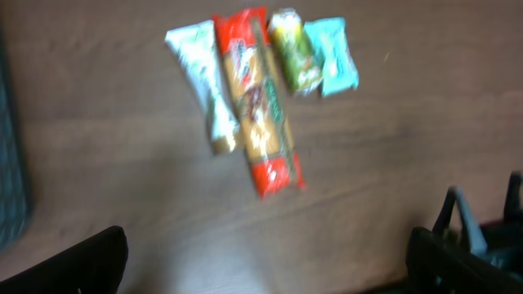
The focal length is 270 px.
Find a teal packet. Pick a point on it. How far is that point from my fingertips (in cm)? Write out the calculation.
Where the fingertips would meet: at (260, 241), depth ≈ 9.5 cm
Teal packet: at (324, 29), depth ≈ 46.7 cm
Ahead = object depth - fingertip depth = 46.7 - 9.5 = 37.2 cm
Right of the fingertips ≈ 10.9 cm
Down from the fingertips ≈ -24.2 cm
Straight-line distance = √(ahead² + right² + down²) = √(37.2² + 10.9² + (-24.2)²) = 45.7 cm
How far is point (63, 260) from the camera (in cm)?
7.0
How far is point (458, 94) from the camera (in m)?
0.578
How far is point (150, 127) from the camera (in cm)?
42.3
